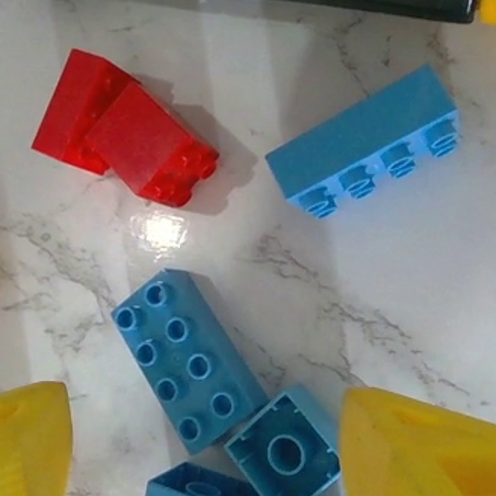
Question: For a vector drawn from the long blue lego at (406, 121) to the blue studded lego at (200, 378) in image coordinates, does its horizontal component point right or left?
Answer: Left

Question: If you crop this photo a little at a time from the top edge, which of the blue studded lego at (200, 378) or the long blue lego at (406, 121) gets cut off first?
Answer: The long blue lego

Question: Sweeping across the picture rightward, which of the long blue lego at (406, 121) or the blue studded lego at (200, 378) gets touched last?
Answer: The long blue lego

